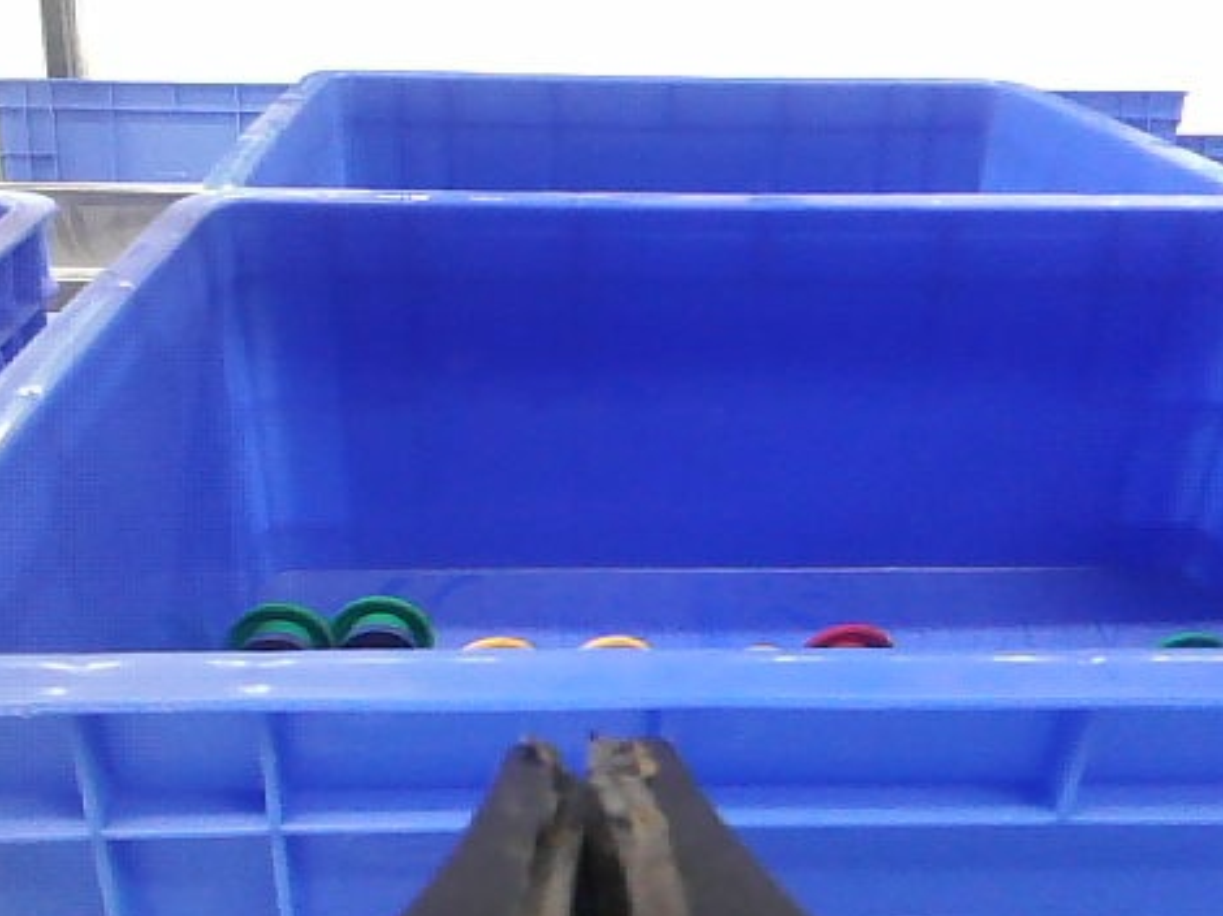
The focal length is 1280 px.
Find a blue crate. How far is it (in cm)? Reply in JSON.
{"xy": [349, 128], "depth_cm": 74.8}
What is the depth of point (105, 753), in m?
0.201
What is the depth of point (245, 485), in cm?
48.8
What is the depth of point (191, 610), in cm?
40.9
